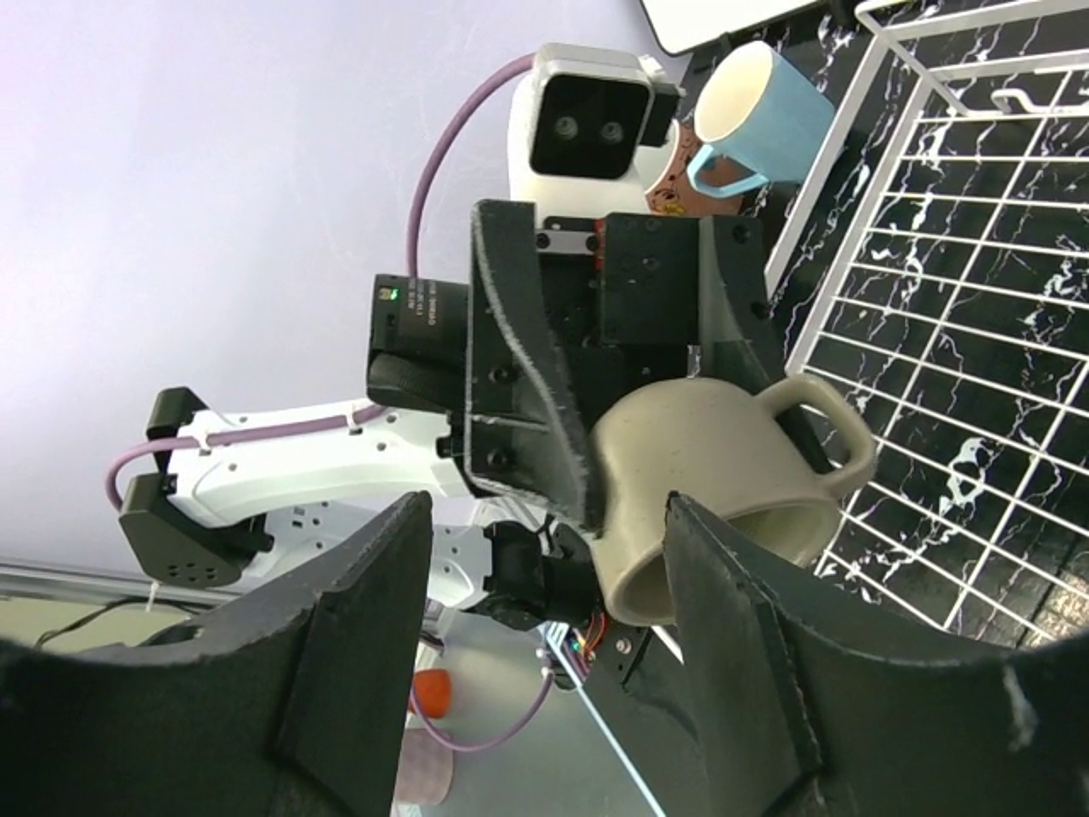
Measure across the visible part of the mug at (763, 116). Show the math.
Physical size: about 11.6 cm
Edges: (720, 197), (791, 65)
Apparent size = sqrt((791 - 720)^2 + (197 - 65)^2) = 150 px
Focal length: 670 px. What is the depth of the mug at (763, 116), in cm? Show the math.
Distance from the camera = focal length * physical size / apparent size = 670 * 11.6 / 150 = 51.8 cm
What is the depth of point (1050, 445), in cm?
37.6
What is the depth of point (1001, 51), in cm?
46.7
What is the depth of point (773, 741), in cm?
7.4
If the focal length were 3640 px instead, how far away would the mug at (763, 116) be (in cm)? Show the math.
Distance from the camera = focal length * physical size / apparent size = 3640 * 11.6 / 150 = 281.5 cm
